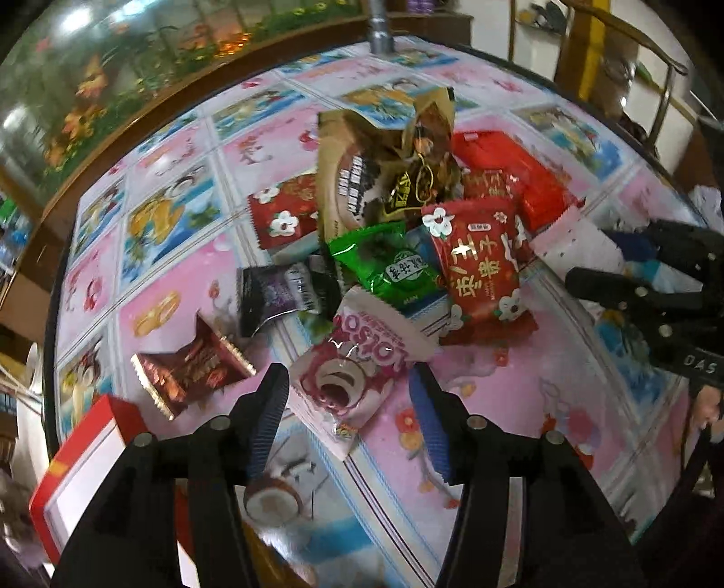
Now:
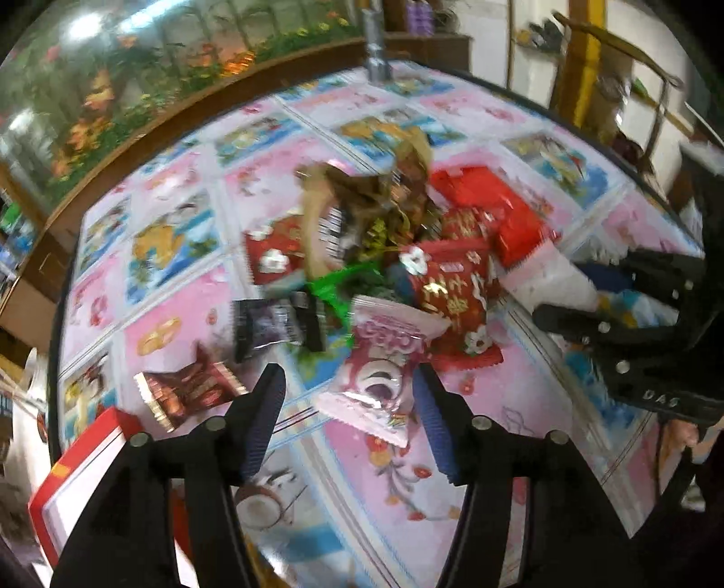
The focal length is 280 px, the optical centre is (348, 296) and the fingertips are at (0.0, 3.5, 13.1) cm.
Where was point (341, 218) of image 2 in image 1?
[364, 168]
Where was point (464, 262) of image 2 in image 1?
[493, 222]
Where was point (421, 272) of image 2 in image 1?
[446, 234]
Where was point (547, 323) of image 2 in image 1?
[581, 288]
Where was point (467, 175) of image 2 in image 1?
[484, 139]
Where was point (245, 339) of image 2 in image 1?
[252, 311]
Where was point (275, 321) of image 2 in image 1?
[288, 288]
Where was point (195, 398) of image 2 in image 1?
[197, 380]
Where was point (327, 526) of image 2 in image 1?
[353, 519]
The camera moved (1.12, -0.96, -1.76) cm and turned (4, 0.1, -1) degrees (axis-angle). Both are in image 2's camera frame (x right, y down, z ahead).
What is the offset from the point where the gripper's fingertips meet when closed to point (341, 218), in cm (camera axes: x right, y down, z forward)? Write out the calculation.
Match in image 1: (364, 168)
Lens distortion: too large to triangulate
Depth by eye ≈ 13.5 cm
Right of the camera = (x − centre x) × depth / focal length = (341 − 348) × 13.5 / 280 = -0.3 cm
Down from the camera = (y − centre y) × depth / focal length = (218 − 296) × 13.5 / 280 = -3.8 cm
From the fingertips = (right, down, depth) − fingertips = (-0.3, -3.8, 13.5) − (0.0, 3.5, 13.1) = (-0.3, -7.3, 0.4) cm
Is that point where the fingertips would close? no
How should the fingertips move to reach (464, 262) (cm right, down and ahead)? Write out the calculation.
Match in image 1: (493, 222)
Lens distortion: too large to triangulate
Depth by eye ≈ 14.4 cm
Right of the camera ≈ 6.4 cm
Down from the camera ≈ -1.9 cm
From the fingertips = (right, down, depth) − fingertips = (6.4, -1.9, 14.4) − (0.0, 3.5, 13.1) = (6.4, -5.4, 1.3) cm
Is that point where the fingertips would close? no
